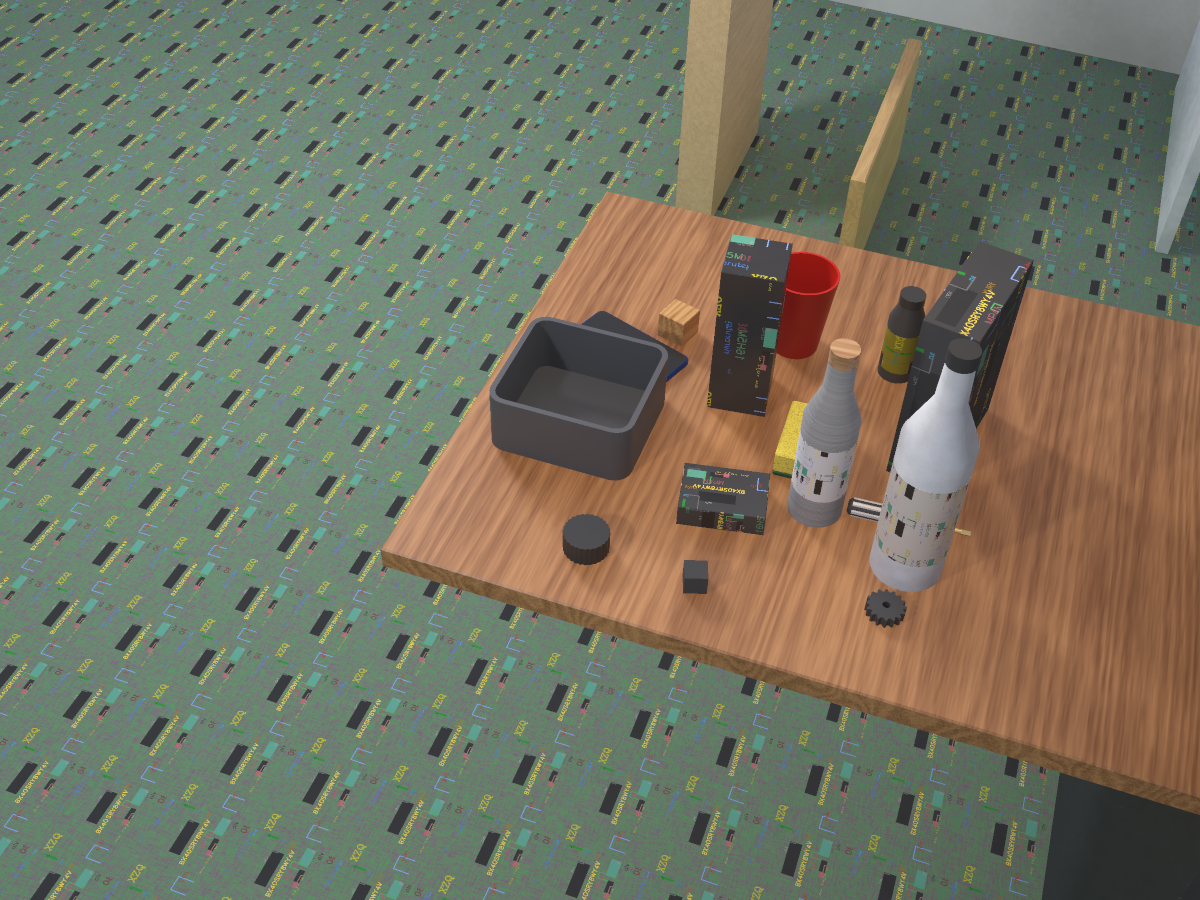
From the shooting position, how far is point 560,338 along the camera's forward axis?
1622 mm

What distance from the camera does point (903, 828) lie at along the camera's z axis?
2254 millimetres

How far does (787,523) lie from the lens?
1.491 m

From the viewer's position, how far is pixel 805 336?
5.416 ft

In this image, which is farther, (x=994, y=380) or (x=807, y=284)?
(x=807, y=284)

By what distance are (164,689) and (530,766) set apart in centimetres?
66.6

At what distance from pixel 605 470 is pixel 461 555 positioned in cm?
19.1

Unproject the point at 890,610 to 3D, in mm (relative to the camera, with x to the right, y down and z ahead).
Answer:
(295, 163, 1394)

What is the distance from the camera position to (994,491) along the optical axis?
5.024ft

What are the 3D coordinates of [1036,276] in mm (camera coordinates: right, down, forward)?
(1053, -419, 3306)

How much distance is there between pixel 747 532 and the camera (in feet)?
4.847

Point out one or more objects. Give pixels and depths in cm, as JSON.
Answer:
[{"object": "box", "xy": [723, 499], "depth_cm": 147.5}, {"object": "bottle", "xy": [902, 335], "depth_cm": 160.3}]

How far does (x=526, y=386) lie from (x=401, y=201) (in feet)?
6.434

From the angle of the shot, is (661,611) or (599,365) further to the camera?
(599,365)

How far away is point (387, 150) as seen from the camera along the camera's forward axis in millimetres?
3629

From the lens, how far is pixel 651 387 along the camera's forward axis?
1530mm

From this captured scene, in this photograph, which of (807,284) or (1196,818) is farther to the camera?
(807,284)

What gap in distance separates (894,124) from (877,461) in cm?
192.1
